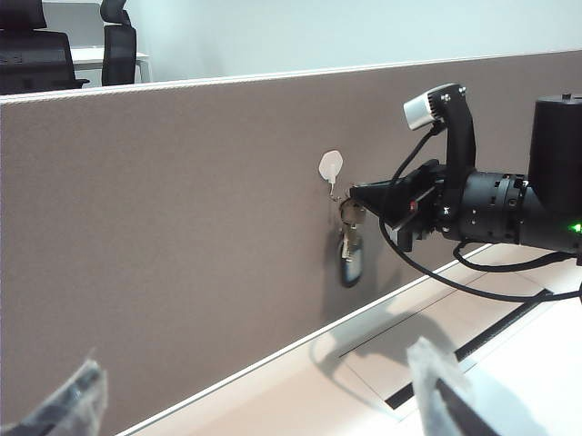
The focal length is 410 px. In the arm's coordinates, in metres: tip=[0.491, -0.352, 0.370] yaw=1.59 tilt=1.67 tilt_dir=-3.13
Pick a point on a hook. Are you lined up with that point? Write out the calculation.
Hook: pixel (332, 165)
Going straight down, the gripper lands: below the image
Error right in the image: about 0.040 m
Error up in the image: about 0.344 m
Image right, in the arm's axes = (cos(yaw), sin(yaw)) = (cos(1.59), sin(1.59)) = (-0.019, 1.000)
Image up, in the arm's axes = (-sin(yaw), cos(yaw)) = (-1.000, -0.019)
Move = error right * image right + error up * image up = 0.040 * (-0.019, 1.000) + 0.344 * (-1.000, -0.019) = (-0.345, 0.033) m
New position = tip + move = (0.491, -0.352) + (-0.345, 0.033) = (0.146, -0.319) m
Length of the move = sqrt((-0.345)^2 + 0.033^2) = 0.347 m
Lined up (within 0.02 m)? 0.347 >= 0.02, so no
